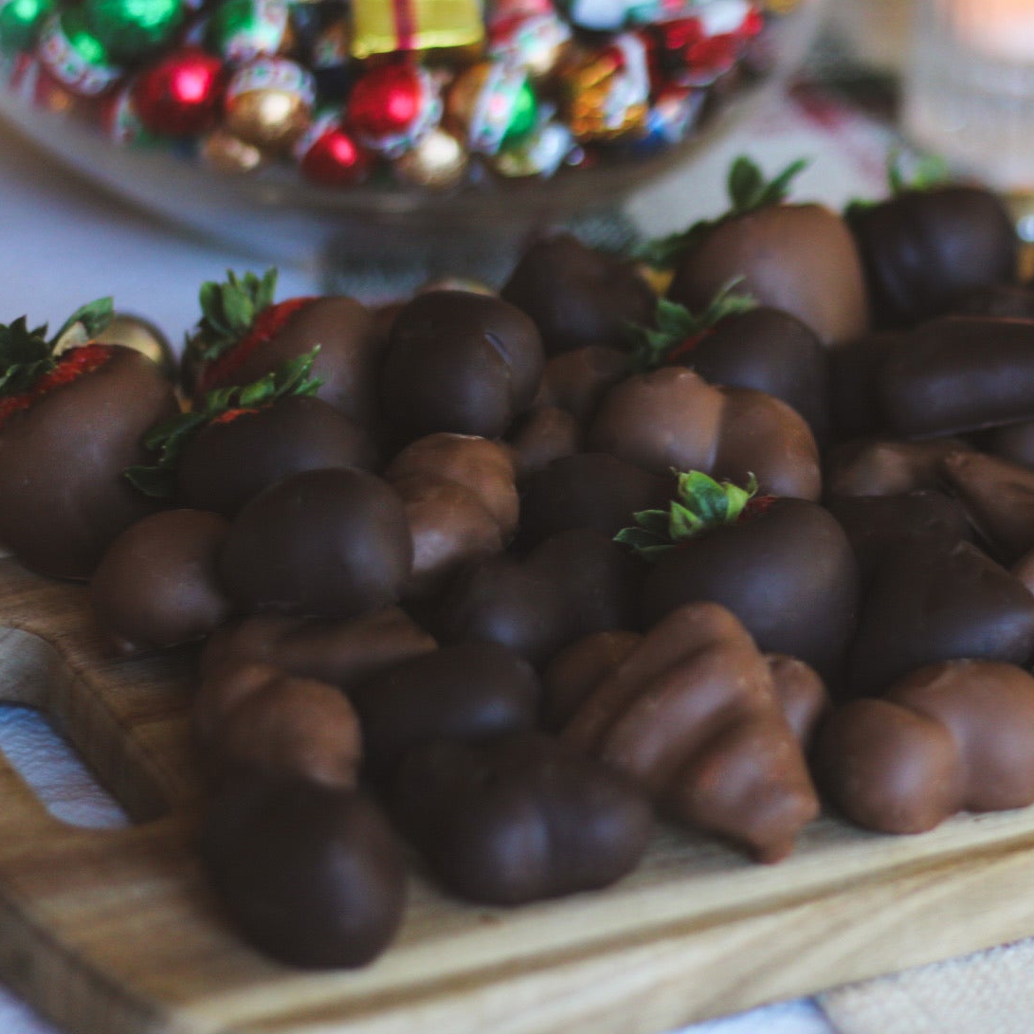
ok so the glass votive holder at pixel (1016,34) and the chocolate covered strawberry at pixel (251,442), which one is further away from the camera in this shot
The glass votive holder.
